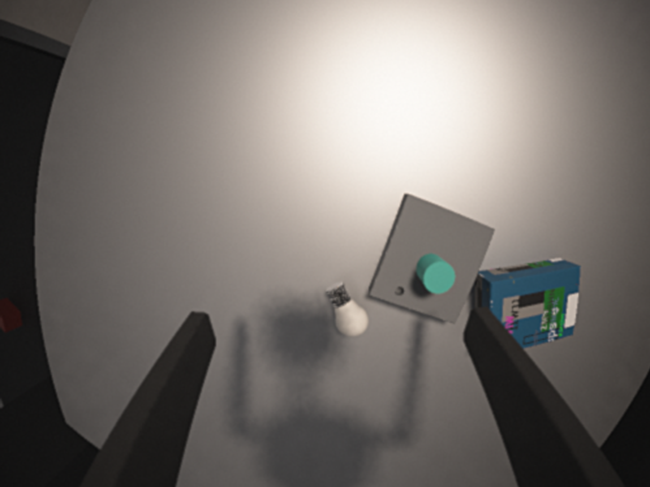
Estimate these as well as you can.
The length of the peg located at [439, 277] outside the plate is 2 centimeters.
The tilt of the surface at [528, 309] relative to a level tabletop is 0°.
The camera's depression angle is 79°.
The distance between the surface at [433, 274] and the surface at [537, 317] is 8 centimeters.
